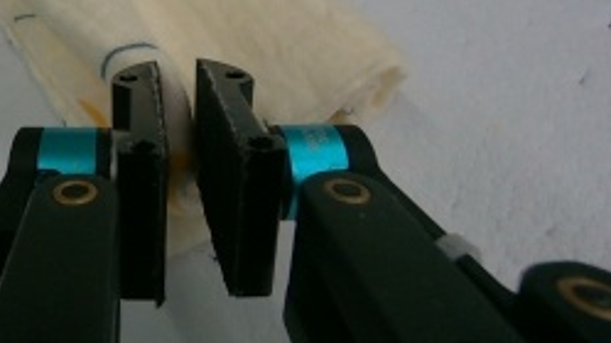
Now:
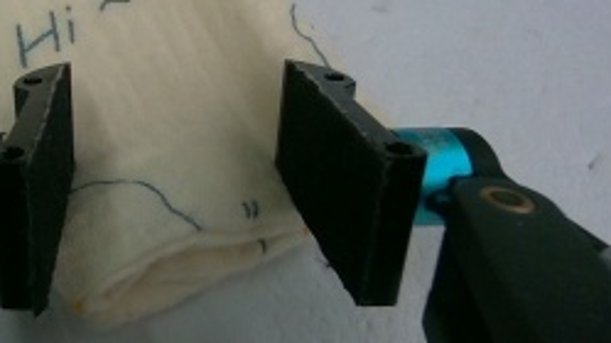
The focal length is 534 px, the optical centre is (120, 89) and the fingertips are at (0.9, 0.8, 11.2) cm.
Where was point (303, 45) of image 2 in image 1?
[303, 18]
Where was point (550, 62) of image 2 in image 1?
out of view
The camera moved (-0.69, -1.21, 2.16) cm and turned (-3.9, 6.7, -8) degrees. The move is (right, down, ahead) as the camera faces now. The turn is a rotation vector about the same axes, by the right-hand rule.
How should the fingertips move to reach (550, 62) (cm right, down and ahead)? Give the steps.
Same point in image 1: out of view, so can't triangulate
Estimated depth ≈ 12.4 cm
Right of the camera = (x - centre x) × depth / focal length = (550 - 120) × 12.4 / 534 = 10.0 cm
Down from the camera = (y - centre y) × depth / focal length = (62 - 89) × 12.4 / 534 = -0.6 cm
From the fingertips = (right, down, depth) - fingertips = (10.0, -0.6, 12.4) - (0.9, 0.8, 11.2) = (9.1, -1.4, 1.2) cm
Between the fingers? no
